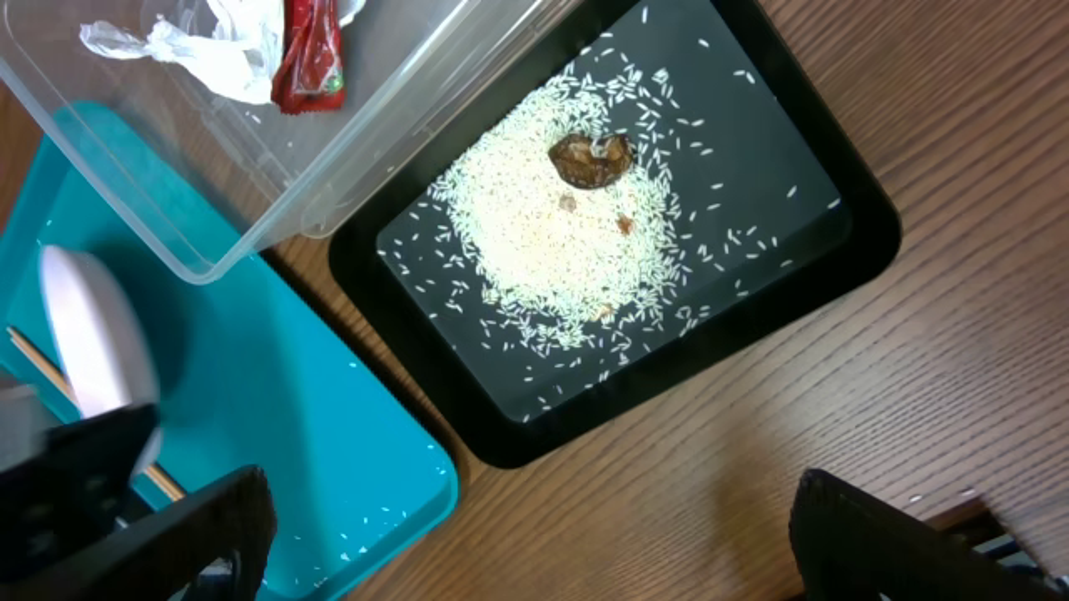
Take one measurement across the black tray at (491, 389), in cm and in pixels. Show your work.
Real size ~ 28.4 cm
Edges: (401, 358), (809, 85)
Apparent size = sqrt((809 - 401)**2 + (358 - 85)**2) = 491 px
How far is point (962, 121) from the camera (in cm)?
25.6
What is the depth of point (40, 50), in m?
0.392
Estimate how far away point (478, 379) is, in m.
0.379
